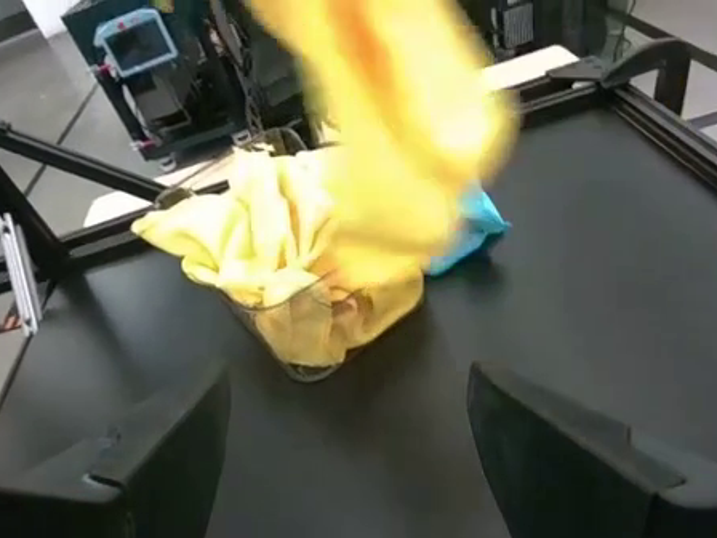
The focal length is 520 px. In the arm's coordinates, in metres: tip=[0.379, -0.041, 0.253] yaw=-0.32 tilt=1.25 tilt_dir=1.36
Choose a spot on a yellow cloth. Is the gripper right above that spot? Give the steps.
Yellow cloth: at (250, 234)
Where the gripper would land: below the image
Gap right in the image ≈ -0.103 m
Gap up in the image ≈ 0.289 m
Image right, in the arm's axes = (cos(yaw), sin(yaw)) = (cos(-0.32), sin(-0.32)) = (0.949, -0.315)
Image up, in the arm's axes = (-sin(yaw), cos(yaw)) = (0.315, 0.949)
Move = gap right · image right + gap up · image up = -0.103 · (0.949, -0.315) + 0.289 · (0.315, 0.949) = (-0.007, 0.307) m
New position = tip + move = (0.379, -0.041) + (-0.007, 0.307) = (0.372, 0.266) m
Length of the move = √((-0.007)² + 0.307²) = 0.307 m
Lined up (within 0.02 m)? 0.307 ≥ 0.02, so no
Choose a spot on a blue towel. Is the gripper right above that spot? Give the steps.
Blue towel: at (485, 223)
Where the gripper would land: below the image
Gap right in the image ≈ 0.092 m
Gap up in the image ≈ 0.332 m
Image right, in the arm's axes = (cos(yaw), sin(yaw)) = (cos(-0.32), sin(-0.32)) = (0.949, -0.315)
Image up, in the arm's axes = (-sin(yaw), cos(yaw)) = (0.315, 0.949)
Move = gap right · image right + gap up · image up = 0.092 · (0.949, -0.315) + 0.332 · (0.315, 0.949) = (0.192, 0.286) m
New position = tip + move = (0.379, -0.041) + (0.192, 0.286) = (0.571, 0.245) m
Length of the move = √(0.192² + 0.286²) = 0.344 m
Lined up (within 0.02 m)? 0.344 ≥ 0.02, so no
